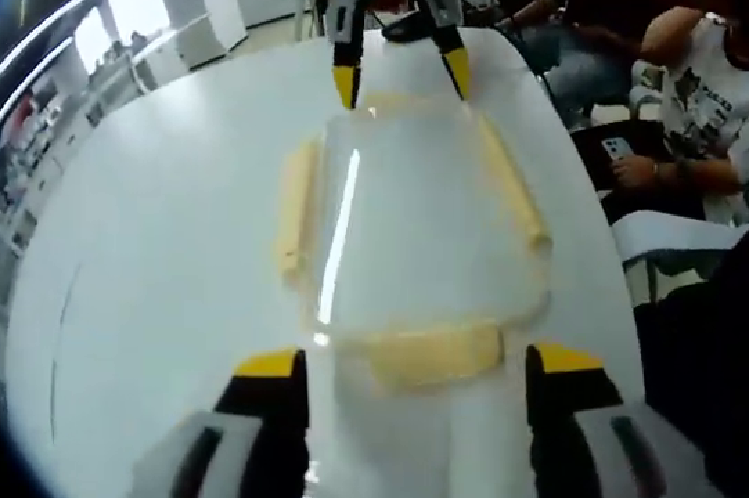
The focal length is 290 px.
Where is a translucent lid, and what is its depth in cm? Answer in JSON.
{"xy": [418, 251], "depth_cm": 17.6}
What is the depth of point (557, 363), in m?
0.087
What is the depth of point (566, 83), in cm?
81.2
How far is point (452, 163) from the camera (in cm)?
21.9
